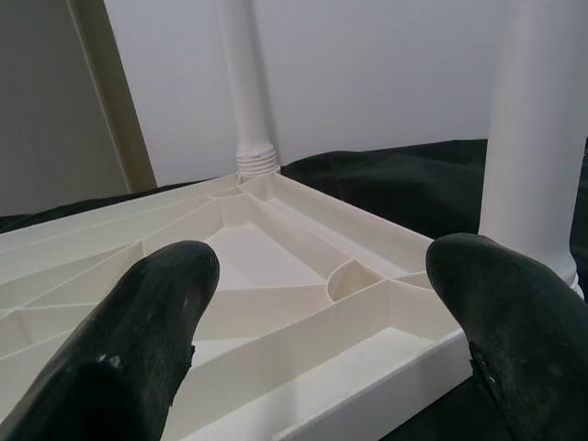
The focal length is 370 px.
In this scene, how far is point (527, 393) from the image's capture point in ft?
0.21

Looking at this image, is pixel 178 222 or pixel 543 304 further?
pixel 178 222

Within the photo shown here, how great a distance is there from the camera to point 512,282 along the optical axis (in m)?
0.07

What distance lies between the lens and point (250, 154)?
47.8 centimetres

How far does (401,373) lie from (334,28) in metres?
0.42

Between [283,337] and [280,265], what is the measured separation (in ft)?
0.44

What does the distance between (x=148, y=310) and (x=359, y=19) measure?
46.9 centimetres

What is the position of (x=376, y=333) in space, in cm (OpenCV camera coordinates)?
(4.8, 6.9, 21.4)

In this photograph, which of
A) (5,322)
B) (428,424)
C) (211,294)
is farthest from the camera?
(5,322)

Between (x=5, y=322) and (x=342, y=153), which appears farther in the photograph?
(x=342, y=153)

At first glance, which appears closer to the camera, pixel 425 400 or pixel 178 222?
pixel 425 400

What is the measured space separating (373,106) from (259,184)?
0.18 metres

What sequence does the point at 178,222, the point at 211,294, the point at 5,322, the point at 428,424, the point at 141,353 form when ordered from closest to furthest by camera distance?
the point at 141,353 → the point at 211,294 → the point at 428,424 → the point at 5,322 → the point at 178,222

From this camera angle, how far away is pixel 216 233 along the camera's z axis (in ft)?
1.35

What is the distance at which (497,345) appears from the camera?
7.2 centimetres

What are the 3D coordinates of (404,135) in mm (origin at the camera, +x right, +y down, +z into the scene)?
(145, -105, 485)

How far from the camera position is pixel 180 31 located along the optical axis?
466 millimetres

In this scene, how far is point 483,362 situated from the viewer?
0.08m

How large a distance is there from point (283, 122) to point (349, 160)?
0.335 ft

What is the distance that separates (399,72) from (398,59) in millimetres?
15

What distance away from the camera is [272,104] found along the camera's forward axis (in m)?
0.49

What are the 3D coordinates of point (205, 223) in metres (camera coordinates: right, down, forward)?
(-0.095, 0.009, 0.398)

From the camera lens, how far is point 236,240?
15.21 inches
